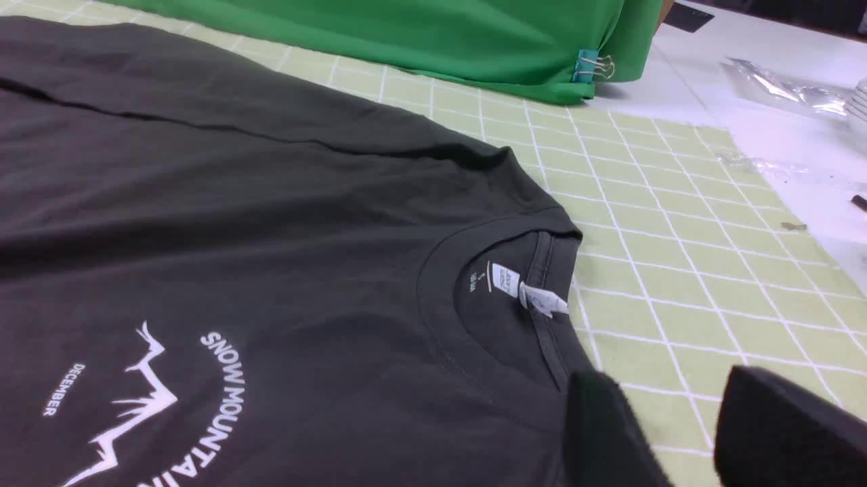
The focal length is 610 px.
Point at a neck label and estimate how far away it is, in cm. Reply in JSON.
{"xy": [536, 294], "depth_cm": 33.8}
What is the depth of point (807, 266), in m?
0.44
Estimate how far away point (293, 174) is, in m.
0.42
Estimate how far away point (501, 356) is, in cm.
30.7
